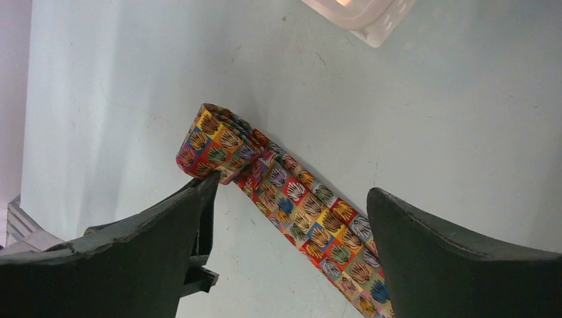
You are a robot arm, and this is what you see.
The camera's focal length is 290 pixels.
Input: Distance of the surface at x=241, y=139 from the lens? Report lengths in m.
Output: 0.268 meters
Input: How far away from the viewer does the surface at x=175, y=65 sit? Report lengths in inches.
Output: 13.8 inches
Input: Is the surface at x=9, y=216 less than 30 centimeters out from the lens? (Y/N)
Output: N
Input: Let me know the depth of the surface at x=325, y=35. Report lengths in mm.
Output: 258 millimeters
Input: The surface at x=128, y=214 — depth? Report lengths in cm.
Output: 41.9 centimeters
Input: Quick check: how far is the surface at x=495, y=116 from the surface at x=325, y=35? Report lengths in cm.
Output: 15.1 centimeters
